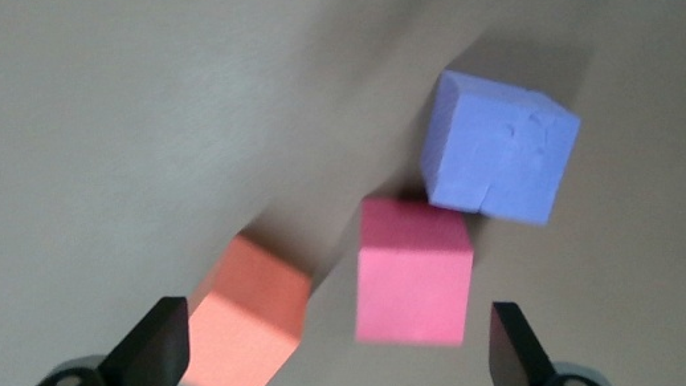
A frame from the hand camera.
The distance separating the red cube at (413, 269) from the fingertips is 0.115 m.
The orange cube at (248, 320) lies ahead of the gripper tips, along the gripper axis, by 0.112 m.
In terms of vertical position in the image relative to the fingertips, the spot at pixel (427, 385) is further down.
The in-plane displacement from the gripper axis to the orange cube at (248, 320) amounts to 0.058 m left and 0.049 m down.
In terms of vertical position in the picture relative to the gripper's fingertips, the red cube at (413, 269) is further up.
